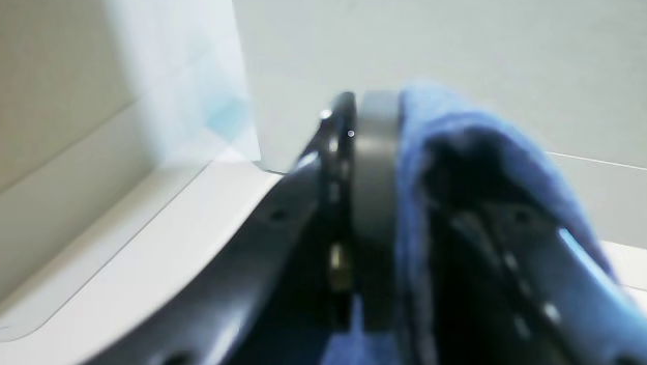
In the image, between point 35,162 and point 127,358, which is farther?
point 35,162

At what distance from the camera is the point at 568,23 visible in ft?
1.337

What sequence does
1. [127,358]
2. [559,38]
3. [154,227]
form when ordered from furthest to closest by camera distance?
1. [154,227]
2. [559,38]
3. [127,358]

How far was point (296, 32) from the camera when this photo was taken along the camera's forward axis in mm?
524

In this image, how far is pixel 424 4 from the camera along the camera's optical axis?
451mm

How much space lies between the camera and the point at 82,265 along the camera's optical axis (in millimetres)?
561

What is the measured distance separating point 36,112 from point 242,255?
0.483m

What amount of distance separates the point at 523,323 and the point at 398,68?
455mm

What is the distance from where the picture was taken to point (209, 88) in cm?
66.9

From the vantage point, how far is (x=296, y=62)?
545mm

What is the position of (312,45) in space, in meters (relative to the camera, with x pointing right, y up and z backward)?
(-0.008, 0.126, -0.525)

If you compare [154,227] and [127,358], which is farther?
[154,227]

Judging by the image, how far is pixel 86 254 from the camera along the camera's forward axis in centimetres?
56.9

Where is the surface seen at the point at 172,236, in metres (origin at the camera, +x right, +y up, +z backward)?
(-0.140, -0.052, -0.587)

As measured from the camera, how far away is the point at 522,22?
42.3 cm

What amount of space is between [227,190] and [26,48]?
9.00 inches

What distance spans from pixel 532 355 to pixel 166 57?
1.918 feet

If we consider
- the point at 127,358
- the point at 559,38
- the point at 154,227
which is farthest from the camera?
the point at 154,227

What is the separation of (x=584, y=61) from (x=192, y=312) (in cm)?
43.3

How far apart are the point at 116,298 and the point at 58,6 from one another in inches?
9.61

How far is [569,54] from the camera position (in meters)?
0.422

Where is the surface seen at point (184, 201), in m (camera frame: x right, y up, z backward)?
(-0.137, -0.019, -0.624)

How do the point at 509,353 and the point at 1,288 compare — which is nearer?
the point at 509,353
